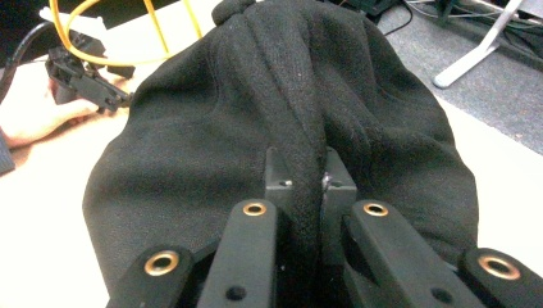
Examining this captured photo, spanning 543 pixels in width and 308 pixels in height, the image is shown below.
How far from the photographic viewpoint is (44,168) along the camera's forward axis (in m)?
0.379

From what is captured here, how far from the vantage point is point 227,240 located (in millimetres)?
64

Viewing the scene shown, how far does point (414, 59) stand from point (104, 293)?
64.09 inches

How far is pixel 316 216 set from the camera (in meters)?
0.083

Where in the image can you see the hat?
(282,116)

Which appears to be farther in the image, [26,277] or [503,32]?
[503,32]

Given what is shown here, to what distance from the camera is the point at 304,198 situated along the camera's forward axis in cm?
8.3

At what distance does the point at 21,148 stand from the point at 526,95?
1.806m

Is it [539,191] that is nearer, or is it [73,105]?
[539,191]

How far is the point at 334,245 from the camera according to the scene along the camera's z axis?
84 mm

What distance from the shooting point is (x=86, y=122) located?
0.425 m

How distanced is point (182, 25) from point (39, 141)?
334 mm

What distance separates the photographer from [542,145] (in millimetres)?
1120

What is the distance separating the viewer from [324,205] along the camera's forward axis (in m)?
0.083

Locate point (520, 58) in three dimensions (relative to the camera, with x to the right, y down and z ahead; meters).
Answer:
(1.296, -0.498, 1.431)

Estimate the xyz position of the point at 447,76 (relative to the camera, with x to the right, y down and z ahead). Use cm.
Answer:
(84.2, -37.1, 131.0)

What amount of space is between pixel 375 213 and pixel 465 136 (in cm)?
40.8

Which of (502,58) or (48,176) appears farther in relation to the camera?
(502,58)
